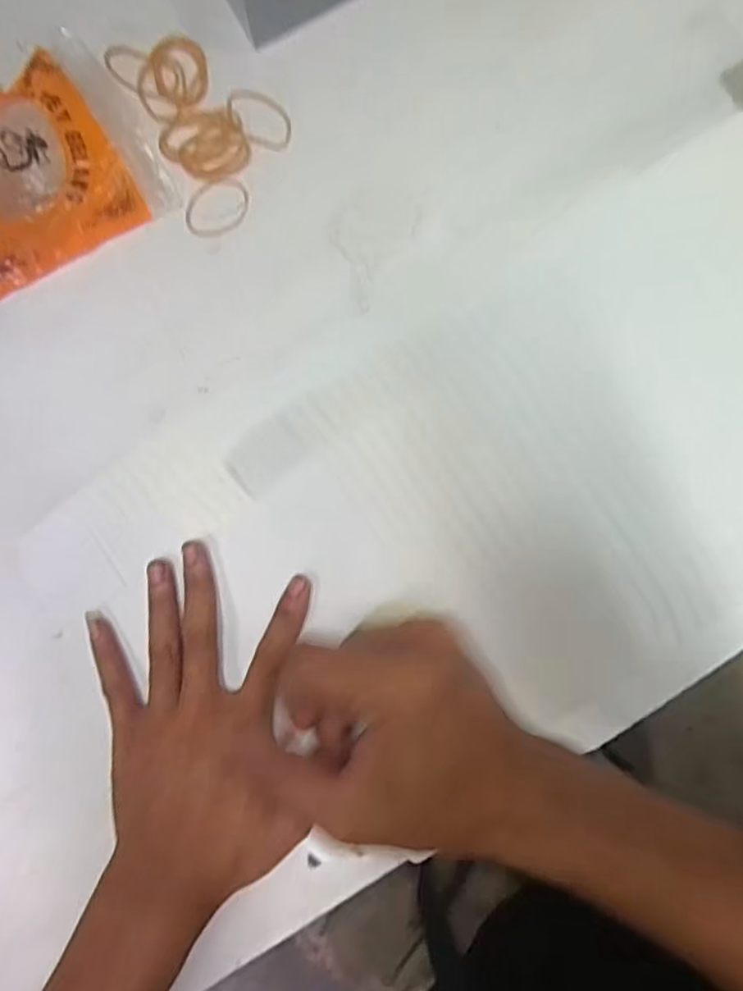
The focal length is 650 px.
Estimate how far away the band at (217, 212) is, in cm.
39.0
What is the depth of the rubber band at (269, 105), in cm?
39.2
